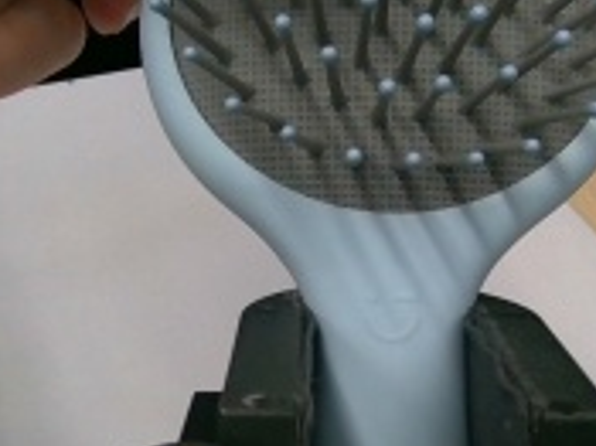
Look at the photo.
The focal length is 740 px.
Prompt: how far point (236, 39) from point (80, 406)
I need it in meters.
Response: approx 0.274 metres

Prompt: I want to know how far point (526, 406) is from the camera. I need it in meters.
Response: 0.068 metres.

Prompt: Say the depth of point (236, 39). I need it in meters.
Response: Roughly 0.090 metres from the viewpoint.

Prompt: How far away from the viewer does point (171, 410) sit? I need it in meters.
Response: Approximately 0.330 metres.

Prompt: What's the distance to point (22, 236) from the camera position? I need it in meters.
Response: Point (22, 236) sits about 0.391 metres away.

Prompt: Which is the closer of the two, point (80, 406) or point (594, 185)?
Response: That's point (80, 406).

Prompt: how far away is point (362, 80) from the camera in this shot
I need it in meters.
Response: Point (362, 80) sits about 0.089 metres away.

